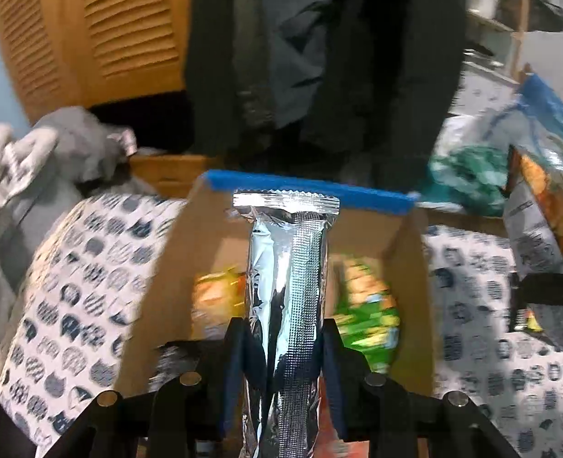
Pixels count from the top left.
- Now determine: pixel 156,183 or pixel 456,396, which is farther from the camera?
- Pixel 156,183 is the more distant one.
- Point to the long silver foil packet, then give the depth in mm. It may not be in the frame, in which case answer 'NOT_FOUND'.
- 287,293, 105 millimeters
